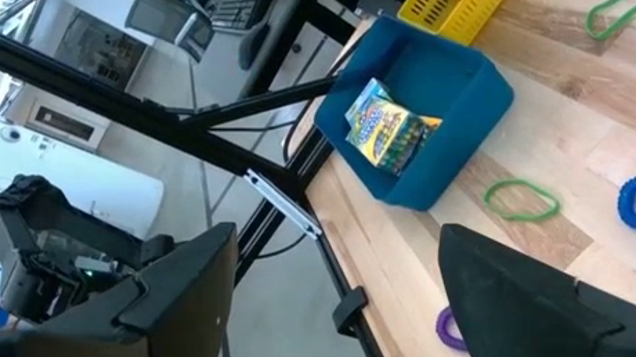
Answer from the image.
(1) Could you estimate how far the surface at (386, 338) is from the camera? Use a full sentence.
Solution: From where the picture was taken, the surface at (386, 338) is about 0.495 m away.
(2) What is the depth value of the surface at (198, 323)? Use a full sentence.
Solution: From where the picture was taken, the surface at (198, 323) is about 0.078 m away.
(3) Is the surface at (161, 323) in front of the surface at (300, 157), as seen from the camera? Answer yes or no.
Solution: yes
(4) Estimate the camera's range to the surface at (264, 161). Use a full sentence.
Solution: The distance from the camera to the surface at (264, 161) comes out to 0.720 m.
(5) Tell me how far into the scene the surface at (530, 65) sits, measured from the camera. Use a full sentence.
Solution: Relative to the camera, the surface at (530, 65) sits at a depth of 0.479 m.
(6) Are the camera and the surface at (116, 211) less than 2 m apart? Answer yes or no.
Solution: no
(7) How far do you reckon the surface at (264, 161) is from the surface at (116, 211)? Use a full sentence.
Solution: Measured in 3D, the distance from the surface at (264, 161) to the surface at (116, 211) is 3.418 m.
(8) Could you tell me how far apart the surface at (530, 65) and the surface at (198, 323) really are? Use a full sentence.
Solution: The surface at (530, 65) and the surface at (198, 323) are 0.491 m apart.
